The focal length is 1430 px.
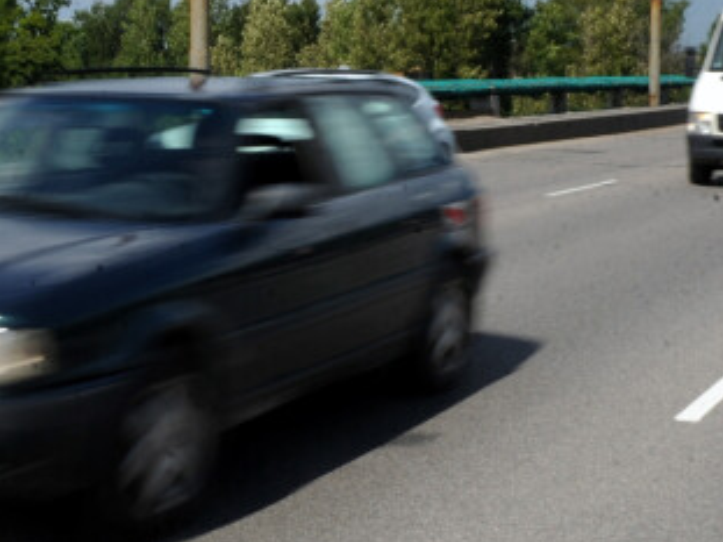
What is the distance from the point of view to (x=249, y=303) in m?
5.09

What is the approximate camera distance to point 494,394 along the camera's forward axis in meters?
6.93

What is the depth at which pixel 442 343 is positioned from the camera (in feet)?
22.2

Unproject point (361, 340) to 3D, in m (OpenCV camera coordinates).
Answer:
(0.00, 0.29, 5.96)

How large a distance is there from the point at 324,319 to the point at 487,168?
52.8 feet

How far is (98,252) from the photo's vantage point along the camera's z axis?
460cm

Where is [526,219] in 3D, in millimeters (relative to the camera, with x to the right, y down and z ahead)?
(1660, -517, 14397)

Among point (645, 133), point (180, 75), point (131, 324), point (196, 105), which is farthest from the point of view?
point (645, 133)

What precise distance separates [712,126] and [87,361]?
1507 centimetres

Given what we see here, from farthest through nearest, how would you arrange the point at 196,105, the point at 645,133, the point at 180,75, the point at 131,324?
the point at 645,133
the point at 180,75
the point at 196,105
the point at 131,324

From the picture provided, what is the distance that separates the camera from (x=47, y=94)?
19.4 ft

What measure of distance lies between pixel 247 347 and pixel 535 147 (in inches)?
859

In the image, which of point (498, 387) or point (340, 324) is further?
point (498, 387)

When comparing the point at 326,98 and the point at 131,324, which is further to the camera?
the point at 326,98

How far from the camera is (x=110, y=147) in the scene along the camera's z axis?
5464 mm

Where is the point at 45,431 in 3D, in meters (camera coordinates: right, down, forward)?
(-0.92, 0.47, 4.17)

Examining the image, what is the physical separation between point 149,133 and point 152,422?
1.33 m

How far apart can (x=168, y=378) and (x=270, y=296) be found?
675mm

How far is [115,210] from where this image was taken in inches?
201

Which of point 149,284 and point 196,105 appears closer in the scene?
point 149,284

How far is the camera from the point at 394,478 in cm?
547

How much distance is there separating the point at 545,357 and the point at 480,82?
23.9m

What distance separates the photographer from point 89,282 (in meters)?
4.39
